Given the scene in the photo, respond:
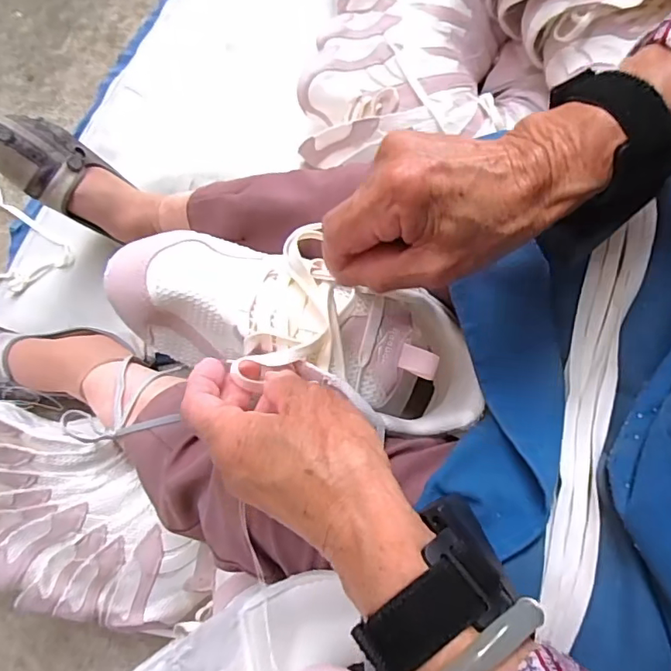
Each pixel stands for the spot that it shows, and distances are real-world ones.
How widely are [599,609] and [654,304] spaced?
0.584 ft

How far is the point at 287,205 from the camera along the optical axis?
1.337 feet

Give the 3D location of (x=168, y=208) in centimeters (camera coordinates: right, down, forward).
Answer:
(-18.9, -14.4, 58.7)

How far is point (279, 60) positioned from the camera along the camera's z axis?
0.86 m

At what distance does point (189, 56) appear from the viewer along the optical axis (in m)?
0.83

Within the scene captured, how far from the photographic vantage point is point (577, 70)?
545mm

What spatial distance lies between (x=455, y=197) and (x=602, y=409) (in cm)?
17.4

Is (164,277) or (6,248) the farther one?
(6,248)

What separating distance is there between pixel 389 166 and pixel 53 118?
0.79m

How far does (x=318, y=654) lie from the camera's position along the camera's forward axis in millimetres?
274

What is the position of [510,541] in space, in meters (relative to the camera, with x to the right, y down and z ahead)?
(0.094, 0.111, 0.280)

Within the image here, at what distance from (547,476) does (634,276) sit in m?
0.14

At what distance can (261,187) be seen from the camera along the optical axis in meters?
0.45

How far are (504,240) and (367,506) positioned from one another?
0.436 ft

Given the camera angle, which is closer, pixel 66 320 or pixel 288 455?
pixel 288 455

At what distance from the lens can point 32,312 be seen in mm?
691

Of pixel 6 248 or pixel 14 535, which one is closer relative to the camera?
pixel 14 535

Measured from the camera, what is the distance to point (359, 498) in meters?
0.20

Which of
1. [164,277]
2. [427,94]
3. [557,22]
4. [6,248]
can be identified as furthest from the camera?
[6,248]

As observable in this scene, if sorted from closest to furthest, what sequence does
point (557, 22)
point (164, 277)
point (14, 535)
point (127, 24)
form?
1. point (164, 277)
2. point (14, 535)
3. point (557, 22)
4. point (127, 24)

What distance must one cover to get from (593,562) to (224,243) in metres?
0.29

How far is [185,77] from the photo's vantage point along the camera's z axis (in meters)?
0.83

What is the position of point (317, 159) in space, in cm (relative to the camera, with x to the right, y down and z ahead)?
(-2.5, -24.0, 70.3)
